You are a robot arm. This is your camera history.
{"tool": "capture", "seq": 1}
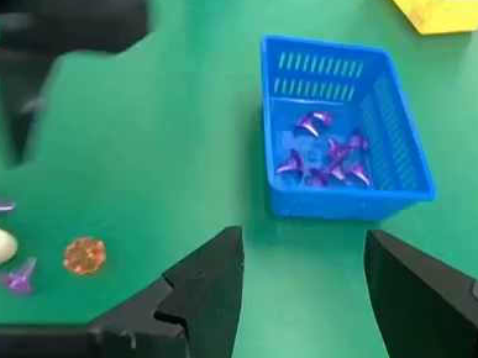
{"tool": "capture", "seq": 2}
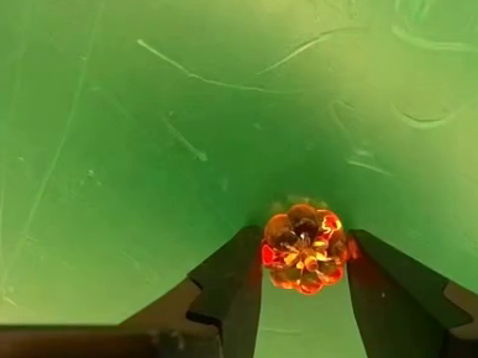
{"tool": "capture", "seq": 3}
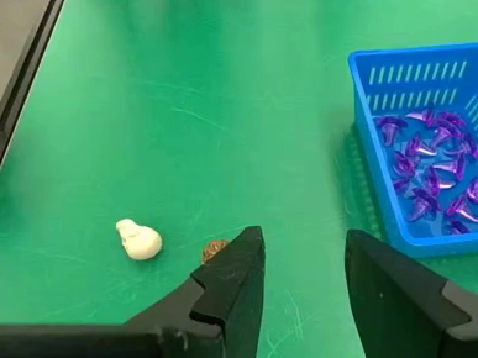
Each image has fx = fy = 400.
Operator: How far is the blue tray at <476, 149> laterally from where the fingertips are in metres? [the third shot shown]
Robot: 0.148 metres to the right.
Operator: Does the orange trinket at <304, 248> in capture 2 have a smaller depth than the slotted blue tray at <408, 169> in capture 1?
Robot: Yep.
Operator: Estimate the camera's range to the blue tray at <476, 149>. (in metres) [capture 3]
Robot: 0.307 metres.
